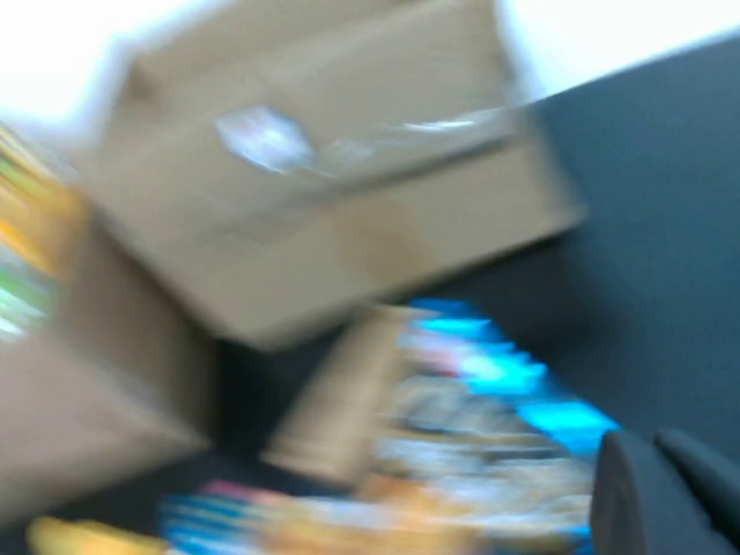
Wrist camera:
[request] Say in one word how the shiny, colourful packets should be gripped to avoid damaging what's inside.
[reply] Gently
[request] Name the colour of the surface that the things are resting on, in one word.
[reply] Black
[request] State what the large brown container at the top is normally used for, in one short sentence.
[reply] It is used for storing or shipping things.
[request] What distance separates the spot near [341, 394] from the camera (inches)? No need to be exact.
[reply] 19 inches
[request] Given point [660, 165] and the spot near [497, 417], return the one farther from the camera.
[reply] Point [660, 165]
